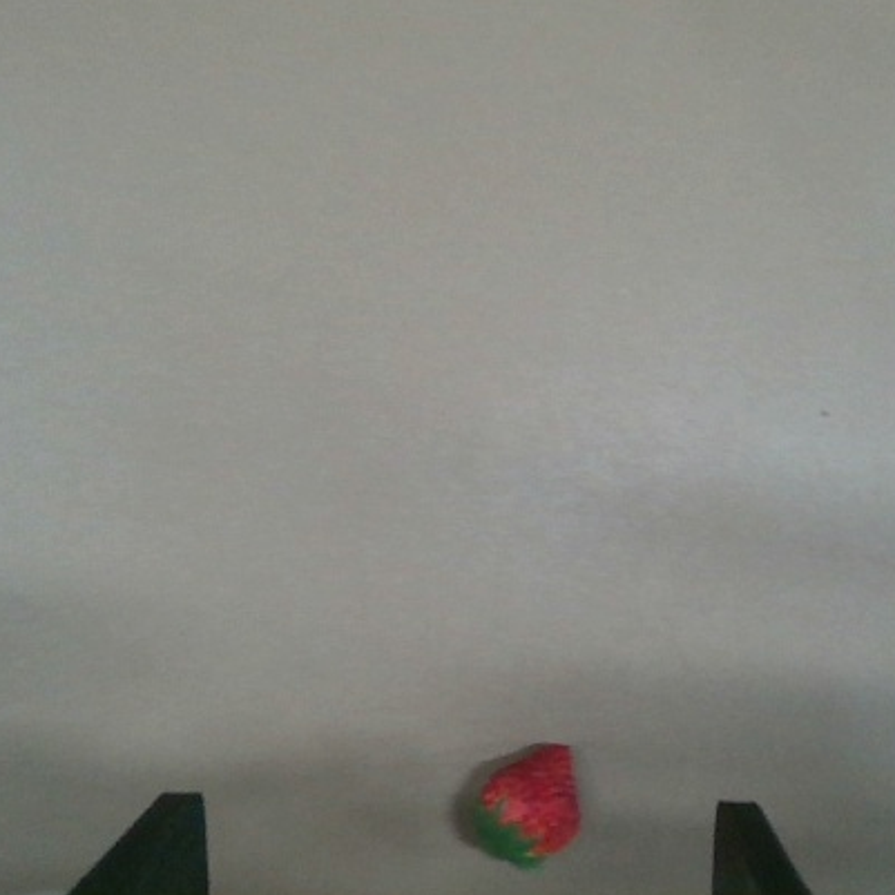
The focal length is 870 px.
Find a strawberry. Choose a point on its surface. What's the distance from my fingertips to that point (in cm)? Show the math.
Where the fingertips would meet: at (461, 850), depth ≈ 16.4 cm
Strawberry: at (525, 813), depth ≈ 25.0 cm
Forward = object depth − fingertip depth = 25.0 − 16.4 = 8.6 cm
Right of the fingertips ≈ 1.3 cm
Down from the fingertips ≈ 2.2 cm
Total distance = √(forward² + right² + down²) = √(8.6² + 1.3² + 2.2²) = 9.0 cm
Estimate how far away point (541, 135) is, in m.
0.291
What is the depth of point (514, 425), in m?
0.284
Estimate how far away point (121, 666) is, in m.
0.253
